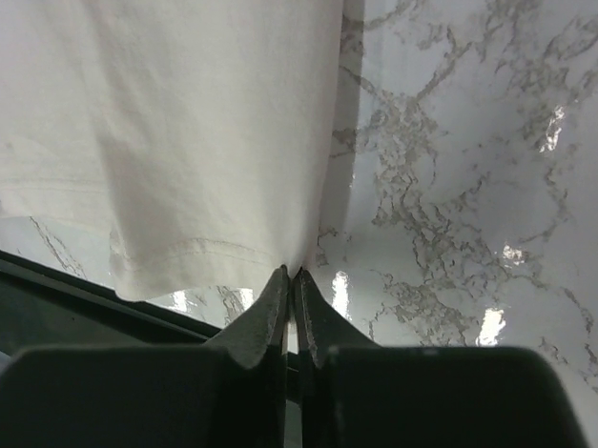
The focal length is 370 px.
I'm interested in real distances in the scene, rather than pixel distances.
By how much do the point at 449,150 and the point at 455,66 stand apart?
0.076 feet

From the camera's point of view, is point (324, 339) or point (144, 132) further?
point (144, 132)

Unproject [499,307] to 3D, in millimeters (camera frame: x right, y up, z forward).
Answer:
(68, -28, 126)

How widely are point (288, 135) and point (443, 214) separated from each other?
0.058 meters

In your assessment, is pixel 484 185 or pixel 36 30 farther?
pixel 36 30

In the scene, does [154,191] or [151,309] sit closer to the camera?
[154,191]

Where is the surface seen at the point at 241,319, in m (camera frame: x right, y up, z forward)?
(-0.015, -0.024, 0.095)

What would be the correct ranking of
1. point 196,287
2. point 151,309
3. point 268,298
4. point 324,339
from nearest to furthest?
1. point 324,339
2. point 268,298
3. point 196,287
4. point 151,309

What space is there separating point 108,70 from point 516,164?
150 millimetres

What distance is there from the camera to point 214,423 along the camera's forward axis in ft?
0.101

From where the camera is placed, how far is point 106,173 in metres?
0.166

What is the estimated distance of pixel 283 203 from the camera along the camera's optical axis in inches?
5.62

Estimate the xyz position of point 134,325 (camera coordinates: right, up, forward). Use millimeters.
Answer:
(-112, -69, 251)

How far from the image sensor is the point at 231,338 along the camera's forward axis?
0.081 m

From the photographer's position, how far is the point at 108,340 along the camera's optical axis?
0.895 ft

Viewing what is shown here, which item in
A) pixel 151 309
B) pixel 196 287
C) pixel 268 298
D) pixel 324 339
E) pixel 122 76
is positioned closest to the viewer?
pixel 324 339

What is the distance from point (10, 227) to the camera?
267mm

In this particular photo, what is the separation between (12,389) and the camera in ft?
0.105

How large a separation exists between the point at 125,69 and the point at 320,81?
0.268 feet

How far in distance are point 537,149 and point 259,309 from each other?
87 millimetres

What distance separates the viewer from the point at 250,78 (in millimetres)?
125

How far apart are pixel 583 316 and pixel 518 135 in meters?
0.062

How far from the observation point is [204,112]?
0.140 metres
